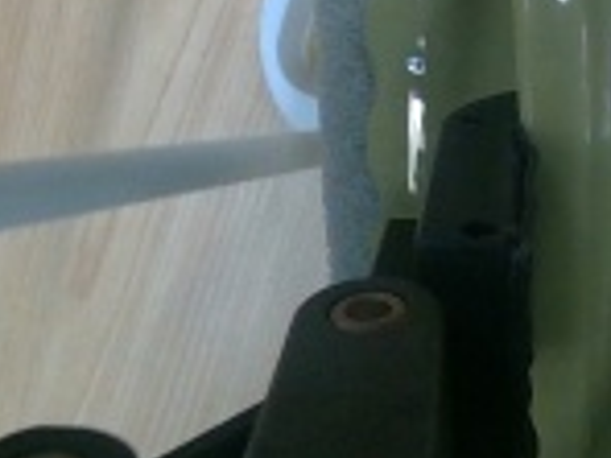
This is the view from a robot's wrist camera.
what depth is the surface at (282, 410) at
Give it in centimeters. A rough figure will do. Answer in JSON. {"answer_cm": 7}
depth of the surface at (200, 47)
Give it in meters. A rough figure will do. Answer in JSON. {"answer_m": 0.25}
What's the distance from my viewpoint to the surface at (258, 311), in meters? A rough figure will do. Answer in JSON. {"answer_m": 0.26}
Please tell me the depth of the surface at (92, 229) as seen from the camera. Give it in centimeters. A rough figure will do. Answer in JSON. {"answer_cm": 27}
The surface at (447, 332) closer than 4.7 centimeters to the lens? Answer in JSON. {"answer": false}
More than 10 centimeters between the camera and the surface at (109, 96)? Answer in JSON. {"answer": true}
